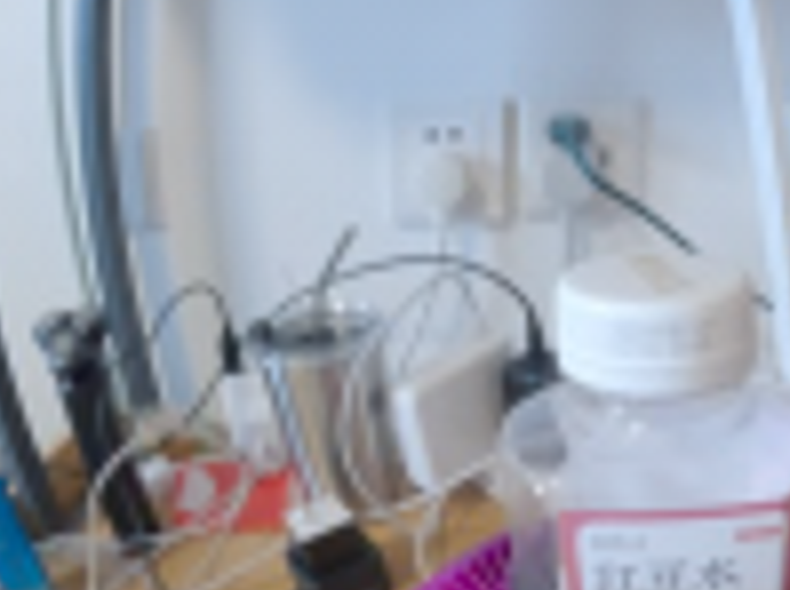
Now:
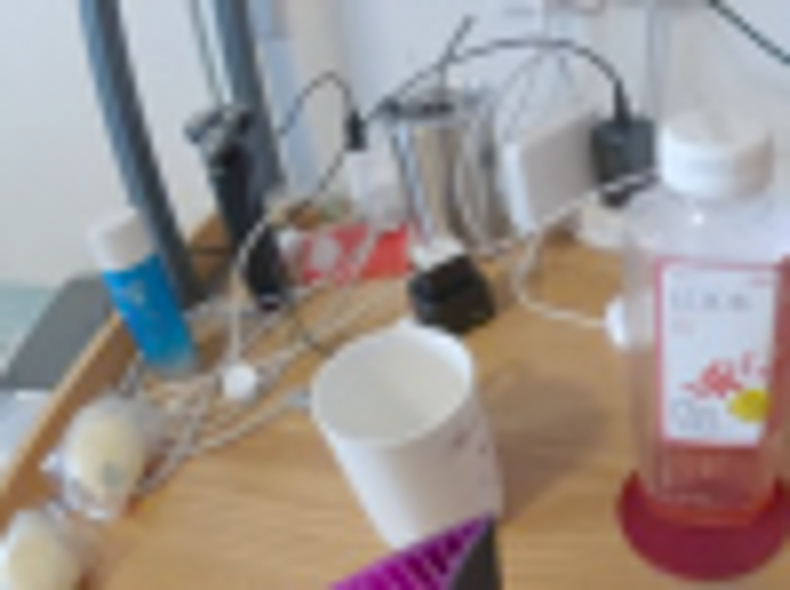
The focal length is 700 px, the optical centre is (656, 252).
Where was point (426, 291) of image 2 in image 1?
[307, 563]
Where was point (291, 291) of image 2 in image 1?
[156, 536]
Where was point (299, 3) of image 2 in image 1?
[173, 193]
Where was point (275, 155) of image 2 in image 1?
[146, 366]
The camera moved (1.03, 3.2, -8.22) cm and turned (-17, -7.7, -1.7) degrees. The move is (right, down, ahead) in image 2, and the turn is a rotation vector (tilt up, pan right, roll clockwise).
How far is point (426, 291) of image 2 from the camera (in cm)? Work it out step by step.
Same point in image 1: (307, 563)
Lens distortion: too large to triangulate
Estimated depth ≈ 42.3 cm
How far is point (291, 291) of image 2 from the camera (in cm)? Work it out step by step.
Same point in image 1: (156, 536)
Lens distortion: too large to triangulate
Estimated depth ≈ 47.8 cm
